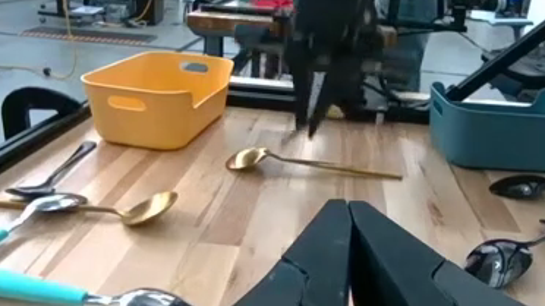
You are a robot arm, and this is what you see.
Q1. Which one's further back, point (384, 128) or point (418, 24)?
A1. point (418, 24)

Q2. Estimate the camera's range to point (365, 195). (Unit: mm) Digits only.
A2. 517

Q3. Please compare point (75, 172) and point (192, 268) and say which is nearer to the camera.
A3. point (192, 268)

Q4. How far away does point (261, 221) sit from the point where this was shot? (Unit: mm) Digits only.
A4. 459

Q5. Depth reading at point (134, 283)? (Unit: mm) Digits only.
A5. 373

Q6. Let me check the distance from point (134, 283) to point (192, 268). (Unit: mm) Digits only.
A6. 46

